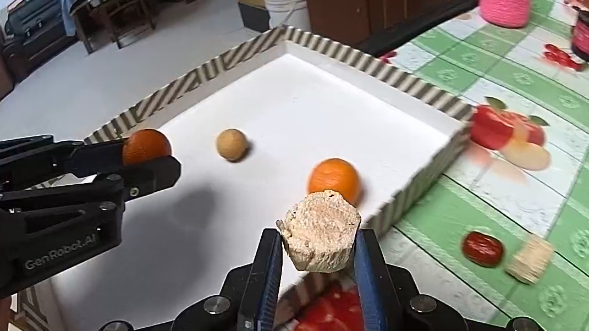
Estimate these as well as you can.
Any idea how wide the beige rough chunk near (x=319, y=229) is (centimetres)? 3.0 cm
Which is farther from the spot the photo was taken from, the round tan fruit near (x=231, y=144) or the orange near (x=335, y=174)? the round tan fruit
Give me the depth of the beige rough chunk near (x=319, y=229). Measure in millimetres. 117 mm
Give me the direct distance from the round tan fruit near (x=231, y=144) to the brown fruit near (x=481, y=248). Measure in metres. 0.188 m
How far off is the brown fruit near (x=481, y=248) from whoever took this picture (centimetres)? 18.0 cm
